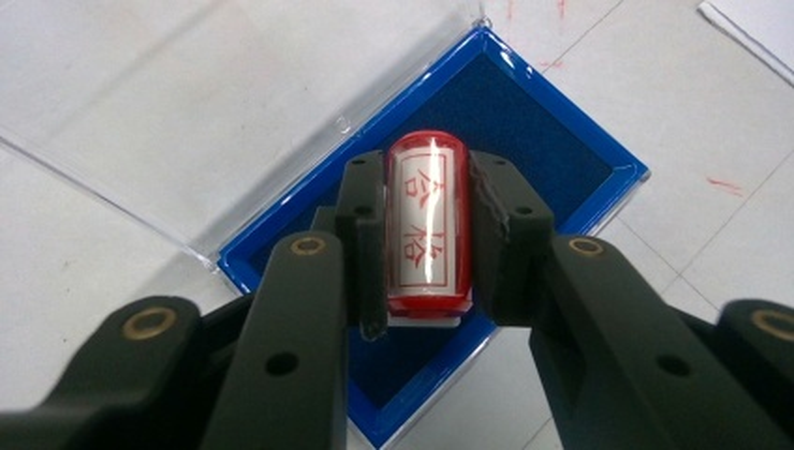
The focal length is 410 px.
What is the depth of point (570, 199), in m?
0.143
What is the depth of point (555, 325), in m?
0.078
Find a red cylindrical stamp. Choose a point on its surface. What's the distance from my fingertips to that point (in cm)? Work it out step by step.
Where the fingertips would meet: at (415, 207), depth ≈ 10.8 cm
Red cylindrical stamp: at (427, 246), depth ≈ 10.1 cm
Forward = object depth - fingertip depth = 10.1 - 10.8 = -0.7 cm
Right of the fingertips ≈ 0.3 cm
Down from the fingertips ≈ 1.0 cm
Total distance = sqrt(forward^2 + right^2 + down^2) = sqrt((-0.7)^2 + 0.3^2 + 1.0^2) = 1.3 cm
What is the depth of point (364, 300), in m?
0.089
